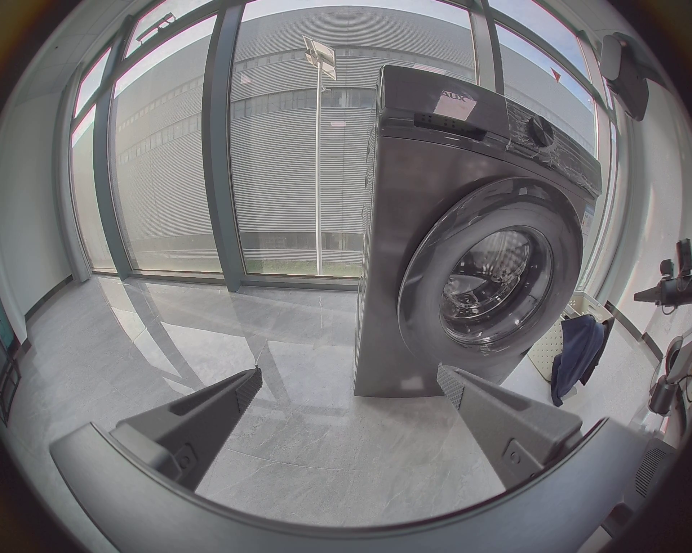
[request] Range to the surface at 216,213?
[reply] Close to 89.4 cm.
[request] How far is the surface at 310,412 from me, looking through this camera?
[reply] 53.1 cm from the camera.
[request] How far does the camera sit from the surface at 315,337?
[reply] Maybe 83.7 cm.
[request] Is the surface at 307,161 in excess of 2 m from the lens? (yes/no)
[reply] no
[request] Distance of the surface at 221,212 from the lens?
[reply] Approximately 92.3 cm.
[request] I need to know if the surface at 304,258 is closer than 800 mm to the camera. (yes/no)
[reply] no
